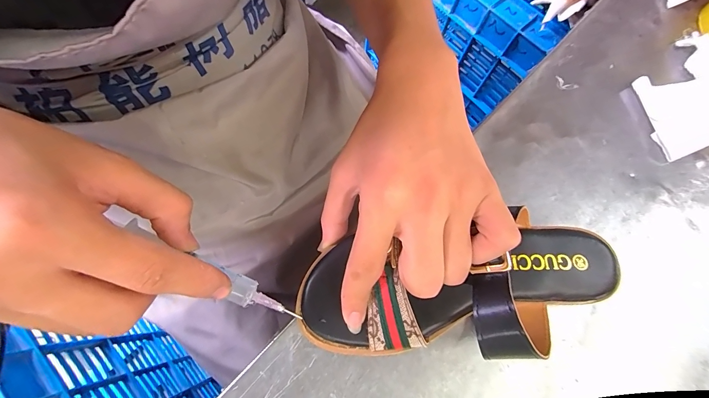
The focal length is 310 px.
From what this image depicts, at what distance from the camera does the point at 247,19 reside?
28.8 cm

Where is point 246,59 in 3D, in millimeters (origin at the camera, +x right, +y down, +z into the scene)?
(-103, -134, 294)

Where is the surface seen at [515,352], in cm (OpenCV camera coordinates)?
(9.0, 8.5, 17.1)

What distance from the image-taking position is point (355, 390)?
0.201m

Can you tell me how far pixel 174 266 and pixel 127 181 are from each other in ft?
0.172

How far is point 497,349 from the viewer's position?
17.4 centimetres

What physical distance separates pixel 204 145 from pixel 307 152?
0.104 m

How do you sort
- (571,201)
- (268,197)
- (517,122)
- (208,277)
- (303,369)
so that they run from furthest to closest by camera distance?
1. (268,197)
2. (517,122)
3. (571,201)
4. (303,369)
5. (208,277)

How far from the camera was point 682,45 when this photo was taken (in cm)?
32.1

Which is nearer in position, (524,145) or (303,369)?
(303,369)

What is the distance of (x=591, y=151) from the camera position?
0.899ft

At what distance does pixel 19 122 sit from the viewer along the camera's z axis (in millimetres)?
137

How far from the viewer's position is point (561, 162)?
26.7 cm

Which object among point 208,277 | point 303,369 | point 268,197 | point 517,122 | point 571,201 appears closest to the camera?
point 208,277

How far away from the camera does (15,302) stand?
0.117 metres

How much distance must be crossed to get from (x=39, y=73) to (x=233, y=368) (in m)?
0.311

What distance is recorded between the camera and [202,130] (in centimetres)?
27.9

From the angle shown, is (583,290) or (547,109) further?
(547,109)

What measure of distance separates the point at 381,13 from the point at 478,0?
0.359 meters

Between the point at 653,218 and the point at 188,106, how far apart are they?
0.397 metres

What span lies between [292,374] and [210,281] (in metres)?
0.088

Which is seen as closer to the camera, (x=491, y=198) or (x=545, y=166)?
(x=491, y=198)

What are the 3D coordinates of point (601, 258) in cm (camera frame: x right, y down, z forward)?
(18.1, 4.3, 22.5)
